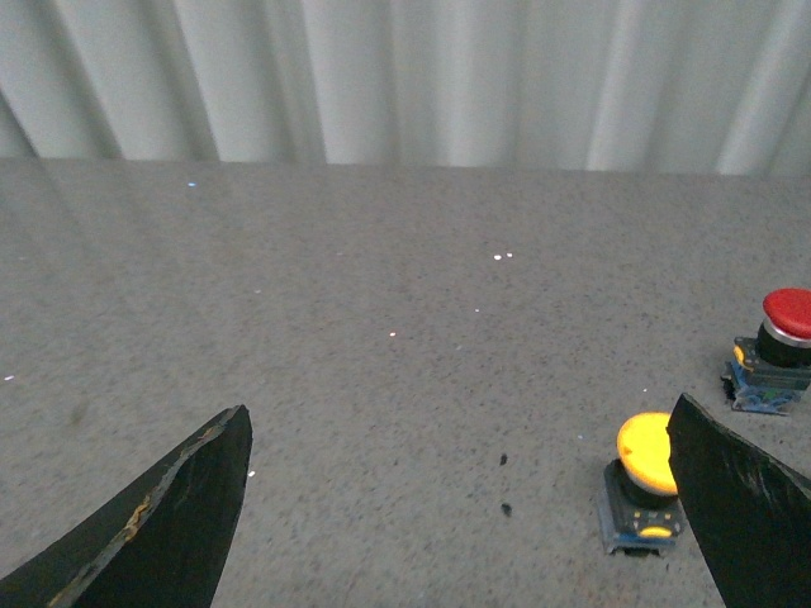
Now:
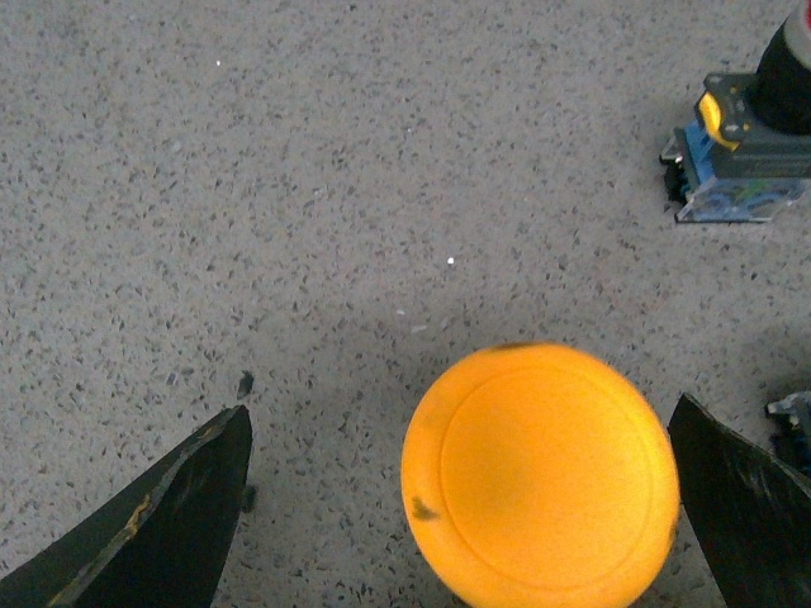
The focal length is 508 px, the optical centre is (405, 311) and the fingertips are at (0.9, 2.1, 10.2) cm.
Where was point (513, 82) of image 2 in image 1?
[634, 333]
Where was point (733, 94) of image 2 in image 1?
[749, 347]
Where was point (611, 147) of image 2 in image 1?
[692, 369]
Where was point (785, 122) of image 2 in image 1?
[774, 360]
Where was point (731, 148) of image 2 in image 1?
[750, 370]
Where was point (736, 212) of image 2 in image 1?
[767, 407]
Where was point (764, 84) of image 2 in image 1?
[760, 343]
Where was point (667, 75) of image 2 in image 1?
[722, 336]
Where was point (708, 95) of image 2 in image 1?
[737, 346]
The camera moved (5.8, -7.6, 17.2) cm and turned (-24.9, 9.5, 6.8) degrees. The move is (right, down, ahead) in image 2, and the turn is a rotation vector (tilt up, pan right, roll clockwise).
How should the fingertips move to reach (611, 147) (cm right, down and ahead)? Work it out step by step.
In image 1: (692, 369)
Lens distortion: small, but there's too little parallax to triangulate reliably
Depth ≈ 19.3 cm
Right of the camera = (x − centre x) × depth ÷ focal length = (611 − 405) × 19.3 ÷ 508 = 7.8 cm
Down from the camera = (y − centre y) × depth ÷ focal length = (147 − 311) × 19.3 ÷ 508 = -6.2 cm
From the fingertips = (right, down, depth) − fingertips = (7.8, -6.2, 19.3) − (0.9, 2.1, 10.2) = (6.9, -8.3, 9.1) cm
Would closing now pinch that exact spot? no
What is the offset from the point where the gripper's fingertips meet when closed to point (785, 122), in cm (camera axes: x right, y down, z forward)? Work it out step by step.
In image 1: (774, 360)
Lens distortion: small
Without the rotation = (774, 360) rotated by (24.9, -9.5, -6.8) degrees = (668, 99)
Parallax in x = 668 − 785 = -117 px
Pixels from centre = 668 − 405 = 263 px
Depth = (focal length × move right − pixels from centre × move ahead) ÷ parallax = (508 × 5.8 − 263 × 17.2) ÷ (-117) = (2946.4 − 4523.6) ÷ (-117) = -1577.2 ÷ (-117) = 13.5 cm
Right of the camera ≈ 10.3 cm
Down from the camera ≈ -5.1 cm
From the fingertips = (right, down, depth) − fingertips = (10.3, -5.1, 13.5) − (0.9, 2.1, 10.2) = (9.4, -7.2, 3.3) cm
Would closing now pinch that exact spot? no
